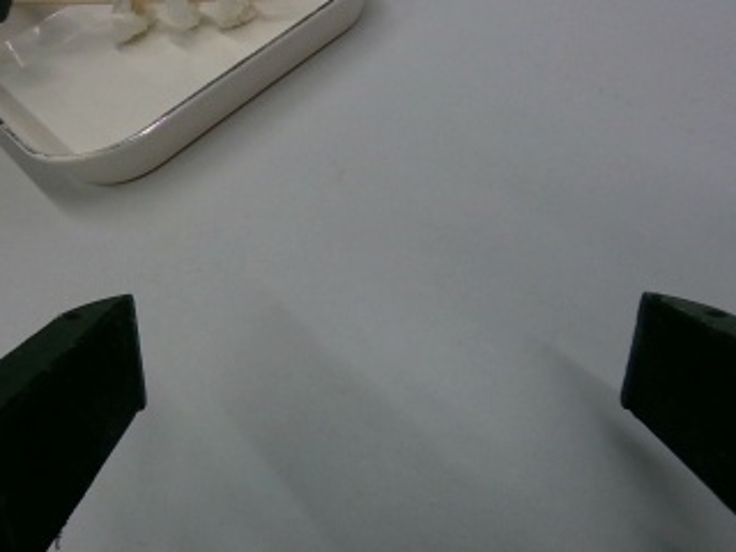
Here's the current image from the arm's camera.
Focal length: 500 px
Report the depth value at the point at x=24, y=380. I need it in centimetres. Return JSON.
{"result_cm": 6}
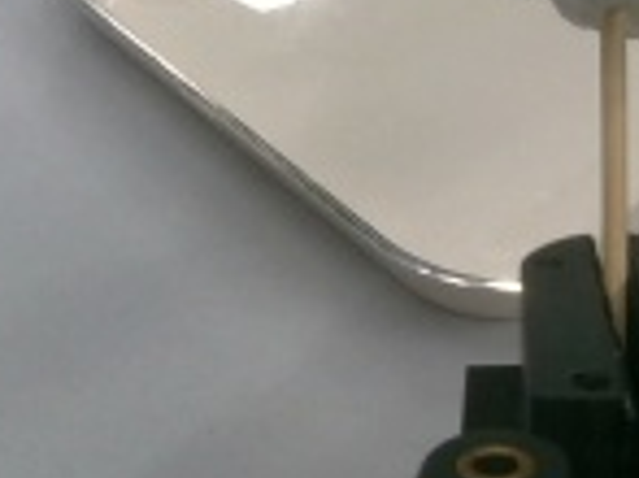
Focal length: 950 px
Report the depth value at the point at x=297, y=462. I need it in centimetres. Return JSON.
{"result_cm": 15}
